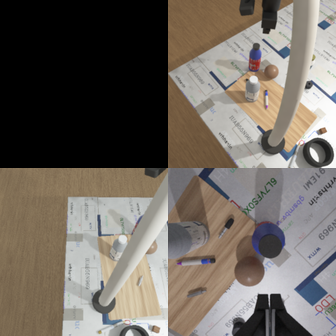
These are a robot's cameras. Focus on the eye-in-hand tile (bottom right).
- Robot hand: nearer to the gear at (x=236, y=327) or to the ball at (x=249, y=271)?
- the ball
- Am I, at my fingertips, closer than 0.1 metres to the marker at (x=197, y=262)? Answer yes or no.
- no
- up/down in my cam frame to face the bottle at (x=268, y=241)
- up
- Distance from the jaw tips to the plug at (x=227, y=227) along the approach axis (m)?
- around 0.222 metres
- sideways move needed to align with the plug at (x=227, y=227) (m)?
- 0.082 metres to the left
- Tell me whether the plug at (x=227, y=227) is above or below the gripper axis in the wrist view, and how far. [m]
- 0.041 metres up
- What depth would a depth sensor at the camera report for the bottle at (x=268, y=241) (m)?
- around 0.176 metres
